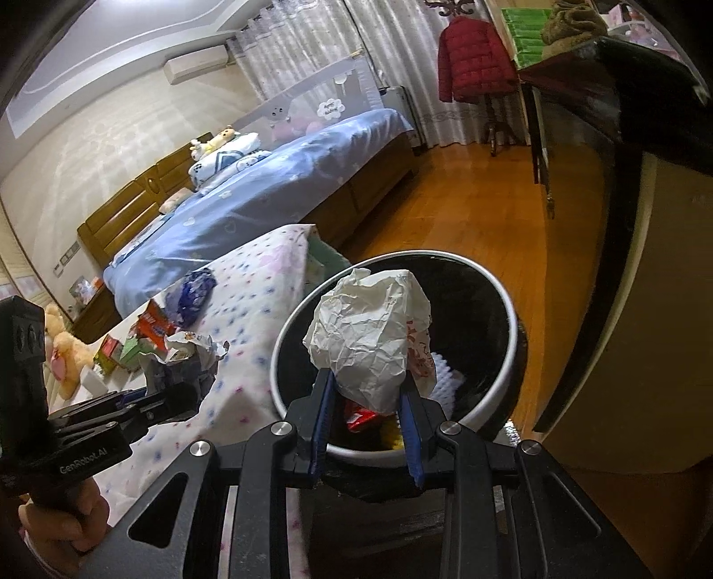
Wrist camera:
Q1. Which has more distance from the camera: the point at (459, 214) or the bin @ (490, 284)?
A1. The point at (459, 214)

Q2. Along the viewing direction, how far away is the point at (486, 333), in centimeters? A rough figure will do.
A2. 24 centimeters

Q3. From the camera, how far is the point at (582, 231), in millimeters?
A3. 185 millimeters

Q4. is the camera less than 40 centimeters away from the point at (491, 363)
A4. Yes

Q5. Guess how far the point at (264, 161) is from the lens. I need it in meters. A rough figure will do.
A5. 1.43 meters

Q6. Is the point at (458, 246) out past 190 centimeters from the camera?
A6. No

